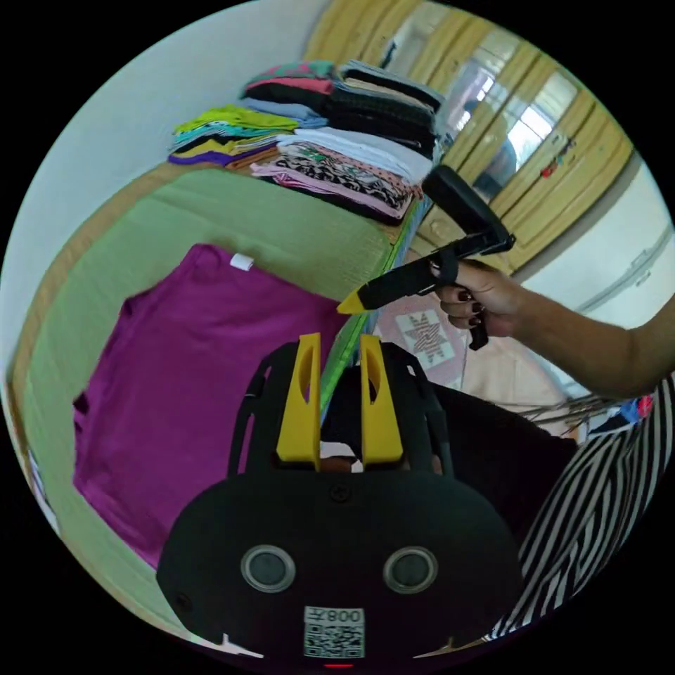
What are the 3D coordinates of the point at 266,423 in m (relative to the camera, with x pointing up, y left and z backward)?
(-0.031, 0.029, -0.071)

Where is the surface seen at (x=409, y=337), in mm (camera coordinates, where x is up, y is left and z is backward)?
(33, -321, -880)

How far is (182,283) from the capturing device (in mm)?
221

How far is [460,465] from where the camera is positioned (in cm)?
15.0

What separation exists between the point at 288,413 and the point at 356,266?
0.288 m

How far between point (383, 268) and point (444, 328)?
80.4cm

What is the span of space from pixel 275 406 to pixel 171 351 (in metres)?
0.211

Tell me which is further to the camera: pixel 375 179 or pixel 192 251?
pixel 375 179

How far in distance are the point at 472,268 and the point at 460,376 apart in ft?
3.186

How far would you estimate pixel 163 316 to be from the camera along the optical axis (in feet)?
0.655

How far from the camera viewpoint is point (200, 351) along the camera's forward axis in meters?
0.201

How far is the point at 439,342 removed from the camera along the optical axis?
0.927 meters

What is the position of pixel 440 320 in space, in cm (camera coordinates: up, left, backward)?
(12.4, -53.5, -97.1)

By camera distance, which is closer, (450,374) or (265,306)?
(265,306)

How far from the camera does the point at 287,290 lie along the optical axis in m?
0.232

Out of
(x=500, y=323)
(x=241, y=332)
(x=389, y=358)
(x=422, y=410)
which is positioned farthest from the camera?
(x=241, y=332)

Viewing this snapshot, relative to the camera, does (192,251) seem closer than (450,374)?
Yes

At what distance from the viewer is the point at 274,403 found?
0.079m

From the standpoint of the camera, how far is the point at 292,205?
0.340m

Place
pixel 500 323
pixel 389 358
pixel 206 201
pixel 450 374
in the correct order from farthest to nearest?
pixel 450 374 > pixel 206 201 > pixel 500 323 > pixel 389 358

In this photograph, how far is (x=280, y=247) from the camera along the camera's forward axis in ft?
0.951

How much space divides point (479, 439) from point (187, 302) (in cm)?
38.9

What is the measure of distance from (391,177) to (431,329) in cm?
78.2
